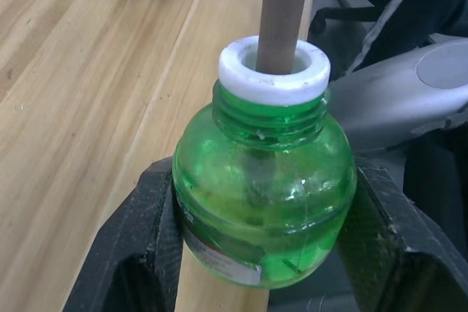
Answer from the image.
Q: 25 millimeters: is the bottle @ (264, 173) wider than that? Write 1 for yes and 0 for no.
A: 1
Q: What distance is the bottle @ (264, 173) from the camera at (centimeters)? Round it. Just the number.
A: 6
